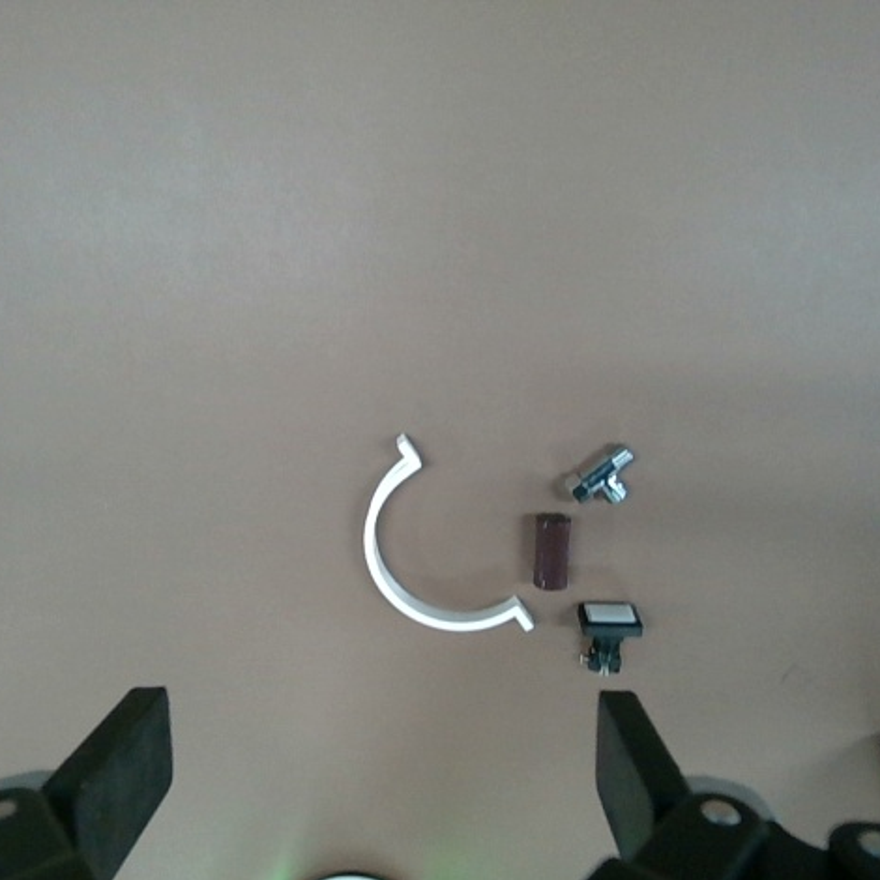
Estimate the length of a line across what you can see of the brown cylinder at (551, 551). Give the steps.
True size ≈ 6.4 cm
Endpoints: (550, 589), (553, 514)
Size in pixels = √((553 − 550)² + (589 − 514)²) = 75 px
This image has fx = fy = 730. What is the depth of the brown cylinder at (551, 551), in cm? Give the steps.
Depth = focal length × true size ÷ size in pixels = 730 × 6.4 ÷ 75 = 62.3 cm
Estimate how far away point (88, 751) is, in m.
0.124
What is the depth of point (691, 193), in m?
0.563
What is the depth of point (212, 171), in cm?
56.5
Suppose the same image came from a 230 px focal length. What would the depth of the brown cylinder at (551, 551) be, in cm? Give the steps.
Depth = focal length × true size ÷ size in pixels = 230 × 6.4 ÷ 75 = 19.6 cm
